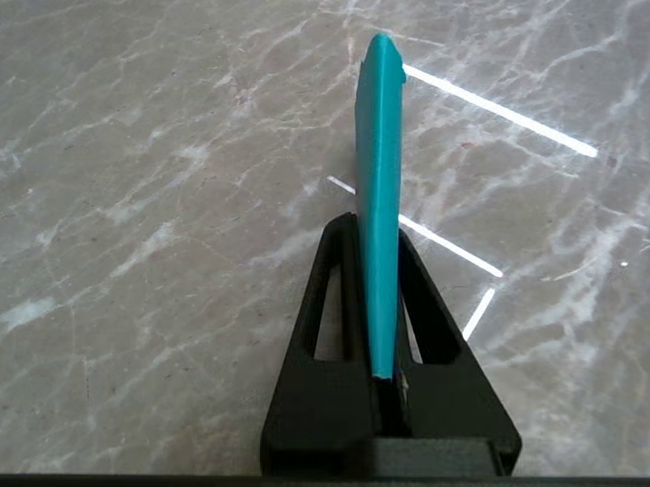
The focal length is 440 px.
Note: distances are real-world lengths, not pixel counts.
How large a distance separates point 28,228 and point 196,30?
0.124m

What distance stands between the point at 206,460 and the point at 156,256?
7.3cm

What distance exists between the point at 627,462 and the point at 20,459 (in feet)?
0.565

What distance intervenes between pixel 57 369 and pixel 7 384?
16 millimetres

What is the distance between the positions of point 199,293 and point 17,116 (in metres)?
0.135

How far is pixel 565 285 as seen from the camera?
5.71 inches

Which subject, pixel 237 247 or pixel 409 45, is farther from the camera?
pixel 409 45

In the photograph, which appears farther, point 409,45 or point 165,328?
point 409,45

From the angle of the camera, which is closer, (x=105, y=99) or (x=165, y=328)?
(x=165, y=328)

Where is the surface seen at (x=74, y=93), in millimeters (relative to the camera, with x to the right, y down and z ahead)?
(-118, -71, 209)

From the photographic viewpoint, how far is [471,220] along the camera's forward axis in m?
0.160

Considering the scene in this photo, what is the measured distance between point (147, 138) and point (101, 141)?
0.021 metres

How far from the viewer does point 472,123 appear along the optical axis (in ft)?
0.596

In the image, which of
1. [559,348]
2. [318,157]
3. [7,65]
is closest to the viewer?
[559,348]

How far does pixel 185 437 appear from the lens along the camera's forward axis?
0.130 meters

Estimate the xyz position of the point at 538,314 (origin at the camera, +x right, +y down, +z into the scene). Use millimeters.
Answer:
(68, 23, 141)

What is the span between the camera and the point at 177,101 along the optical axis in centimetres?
20.1

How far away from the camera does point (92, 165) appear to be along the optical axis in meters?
0.186

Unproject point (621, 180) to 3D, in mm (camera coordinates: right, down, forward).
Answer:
(110, -23, 164)

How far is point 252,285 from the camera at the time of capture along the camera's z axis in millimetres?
153

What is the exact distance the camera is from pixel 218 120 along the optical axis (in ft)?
0.633

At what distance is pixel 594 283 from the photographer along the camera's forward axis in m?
0.145

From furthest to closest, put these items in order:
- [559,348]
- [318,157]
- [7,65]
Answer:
[7,65] > [318,157] > [559,348]
